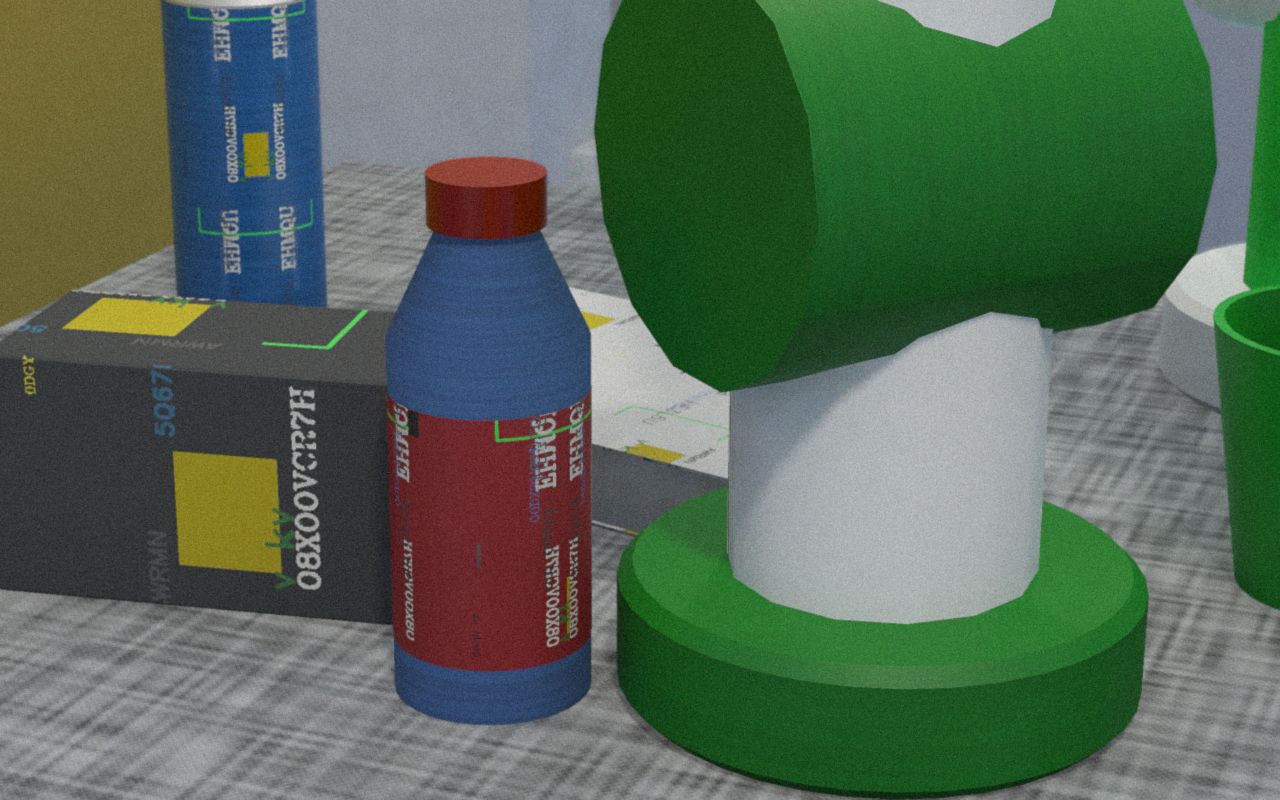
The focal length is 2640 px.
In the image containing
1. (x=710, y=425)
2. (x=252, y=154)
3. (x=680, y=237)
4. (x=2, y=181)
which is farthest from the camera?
(x=2, y=181)

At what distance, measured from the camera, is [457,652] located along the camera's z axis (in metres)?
0.66

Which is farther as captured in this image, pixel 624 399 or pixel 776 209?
pixel 624 399

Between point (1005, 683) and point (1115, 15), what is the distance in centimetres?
15.9

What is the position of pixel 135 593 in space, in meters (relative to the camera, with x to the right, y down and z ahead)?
(-0.141, 0.054, 0.737)

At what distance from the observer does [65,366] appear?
718 mm

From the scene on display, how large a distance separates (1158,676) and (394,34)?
2933mm

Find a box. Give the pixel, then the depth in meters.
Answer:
(198, 455), 0.719 meters

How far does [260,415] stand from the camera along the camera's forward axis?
711 mm

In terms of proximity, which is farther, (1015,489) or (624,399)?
(624,399)

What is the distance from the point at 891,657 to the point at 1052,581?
0.06 metres

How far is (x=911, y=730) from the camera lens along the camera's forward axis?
0.62m

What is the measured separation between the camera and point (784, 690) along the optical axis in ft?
2.05

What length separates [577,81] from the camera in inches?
143.20

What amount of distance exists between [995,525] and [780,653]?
0.208ft

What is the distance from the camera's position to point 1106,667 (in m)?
0.64

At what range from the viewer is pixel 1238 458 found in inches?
28.85

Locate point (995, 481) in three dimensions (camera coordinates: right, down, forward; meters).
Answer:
(0.086, 0.020, 0.640)
